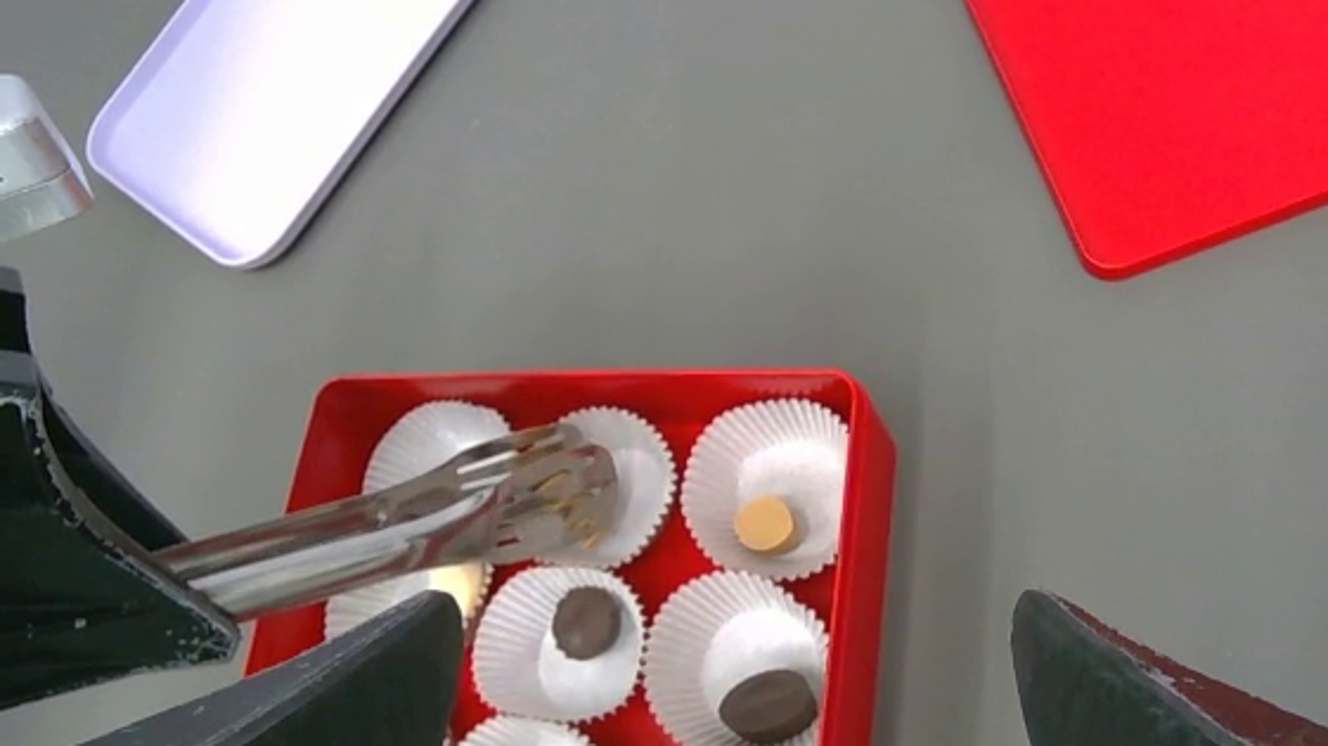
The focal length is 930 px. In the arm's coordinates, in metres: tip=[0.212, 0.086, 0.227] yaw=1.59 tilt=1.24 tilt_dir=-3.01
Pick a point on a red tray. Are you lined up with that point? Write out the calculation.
Red tray: at (356, 410)
Where the gripper would land if it went straight down: (930, 732)
Error right in the picture ~ -0.245 m
Error up in the picture ~ 0.144 m
Picture right, in the arm's axes = (cos(yaw), sin(yaw)) = (cos(1.59), sin(1.59)) = (-0.019, 1.000)
Picture up, in the arm's axes = (-sin(yaw), cos(yaw)) = (-1.000, -0.019)
Move = error right * picture right + error up * picture up = -0.245 * (-0.019, 1.000) + 0.144 * (-1.000, -0.019) = (-0.139, -0.248) m
Target = tip + move = (0.212, 0.086) + (-0.139, -0.248) = (0.073, -0.162) m
Length of the move = sqrt((-0.139)**2 + (-0.248)**2) = 0.284 m
Lined up (within 0.02 m)? 0.284 >= 0.02, so no
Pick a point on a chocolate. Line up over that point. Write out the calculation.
Chocolate: at (770, 706)
Where the gripper would land if it went straight down: (930, 732)
Error right in the picture ~ -0.056 m
Error up in the picture ~ 0.009 m
Picture right, in the arm's axes = (cos(yaw), sin(yaw)) = (cos(1.59), sin(1.59)) = (-0.019, 1.000)
Picture up, in the arm's axes = (-sin(yaw), cos(yaw)) = (-1.000, -0.019)
Move = error right * picture right + error up * picture up = -0.056 * (-0.019, 1.000) + 0.009 * (-1.000, -0.019) = (-0.008, -0.056) m
Target = tip + move = (0.212, 0.086) + (-0.008, -0.056) = (0.204, 0.030) m
Length of the move = sqrt((-0.008)**2 + (-0.056)**2) = 0.057 m
Lined up before the move (within 0.02 m)? 0.057 >= 0.02, so no
